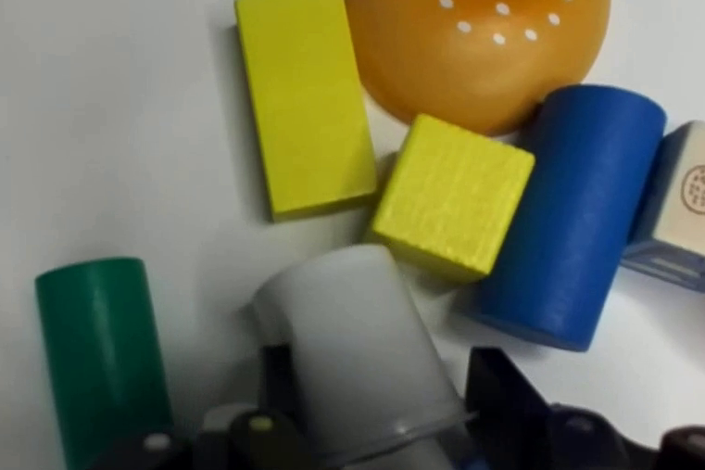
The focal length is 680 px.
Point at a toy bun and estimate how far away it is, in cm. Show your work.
Position in the image: (480, 43)
Edges: (356, 56), (597, 56)
Size in pixels = 597 − 356 = 241 px
Physical size ≈ 6.6 cm
Depth = focal length × physical size / size in pixels = 680 × 6.6 / 241 = 18.6 cm
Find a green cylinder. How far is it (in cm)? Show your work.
Position in the image: (100, 358)
Edges: (49, 376), (161, 356)
Size in pixels = √((161 − 49)² + (376 − 356)²) = 114 px
Physical size ≈ 2.8 cm
Depth = focal length × physical size / size in pixels = 680 × 2.8 / 114 = 16.7 cm
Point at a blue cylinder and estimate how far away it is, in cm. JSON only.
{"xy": [568, 220], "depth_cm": 16.8}
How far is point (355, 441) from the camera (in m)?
0.147
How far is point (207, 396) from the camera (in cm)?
19.3
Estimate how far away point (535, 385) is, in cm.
19.2
